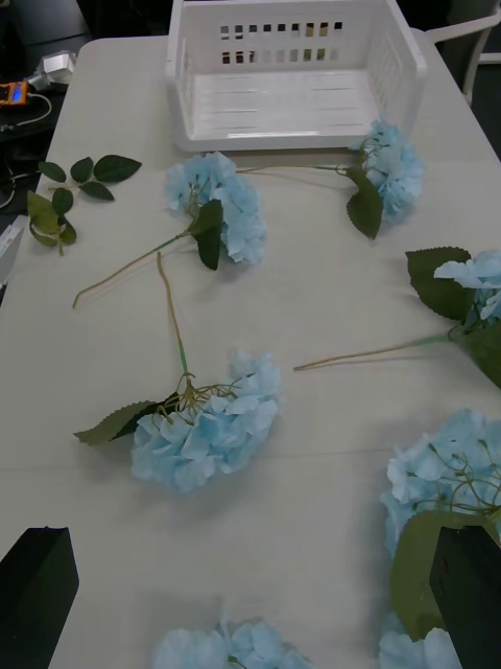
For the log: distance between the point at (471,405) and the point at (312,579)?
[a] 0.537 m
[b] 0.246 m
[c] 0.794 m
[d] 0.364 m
[b]
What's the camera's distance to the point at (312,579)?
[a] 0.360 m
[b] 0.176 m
[a]
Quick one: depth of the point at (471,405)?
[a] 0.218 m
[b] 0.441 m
[b]
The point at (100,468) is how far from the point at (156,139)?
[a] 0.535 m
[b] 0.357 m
[a]
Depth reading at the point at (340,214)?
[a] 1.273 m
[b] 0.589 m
[b]
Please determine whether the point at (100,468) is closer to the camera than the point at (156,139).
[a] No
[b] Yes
[b]
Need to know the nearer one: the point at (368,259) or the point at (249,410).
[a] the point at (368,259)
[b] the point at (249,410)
[b]
